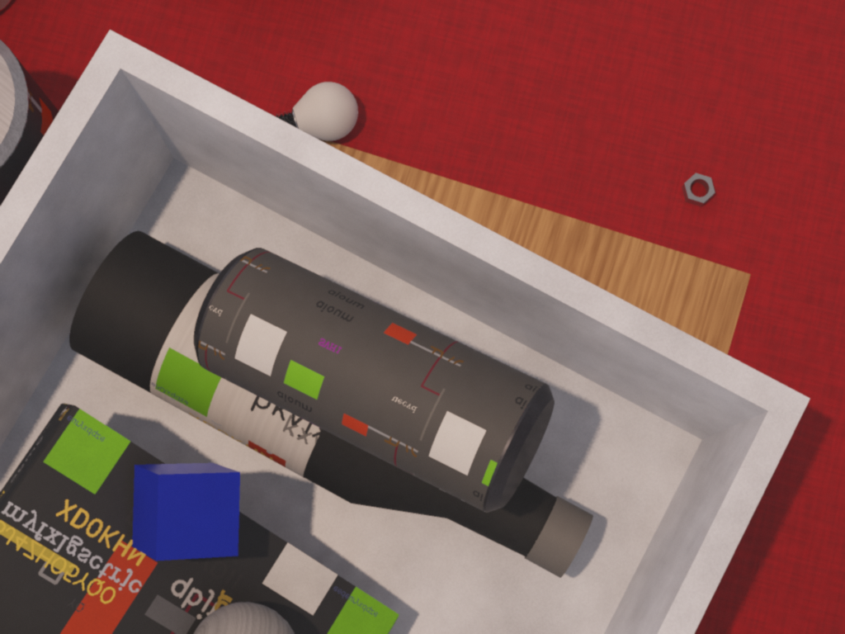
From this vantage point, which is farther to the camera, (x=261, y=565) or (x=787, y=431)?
(x=261, y=565)

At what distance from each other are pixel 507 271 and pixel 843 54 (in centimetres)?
24.8

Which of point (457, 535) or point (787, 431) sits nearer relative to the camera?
point (787, 431)

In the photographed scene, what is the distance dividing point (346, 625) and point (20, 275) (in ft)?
0.631

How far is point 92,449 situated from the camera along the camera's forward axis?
0.519 meters

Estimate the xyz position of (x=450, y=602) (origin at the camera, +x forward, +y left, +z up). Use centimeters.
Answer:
(59.8, -1.3, -12.6)

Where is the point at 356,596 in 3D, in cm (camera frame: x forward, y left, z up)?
(55.5, 2.7, -11.5)

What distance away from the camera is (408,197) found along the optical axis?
510 millimetres

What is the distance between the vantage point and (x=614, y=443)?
0.611 m

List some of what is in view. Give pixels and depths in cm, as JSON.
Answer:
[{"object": "block", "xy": [186, 511], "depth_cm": 49.6}, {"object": "can", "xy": [373, 377], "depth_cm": 49.3}]

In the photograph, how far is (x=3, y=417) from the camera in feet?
1.945

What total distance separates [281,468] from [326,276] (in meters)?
0.090

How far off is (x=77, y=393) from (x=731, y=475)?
0.295 m

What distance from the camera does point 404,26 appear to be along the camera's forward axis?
0.649 meters

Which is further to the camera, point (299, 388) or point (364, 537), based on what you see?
point (364, 537)

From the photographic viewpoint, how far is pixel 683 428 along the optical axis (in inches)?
23.99

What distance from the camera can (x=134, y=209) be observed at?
61.8cm

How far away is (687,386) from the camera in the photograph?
527mm
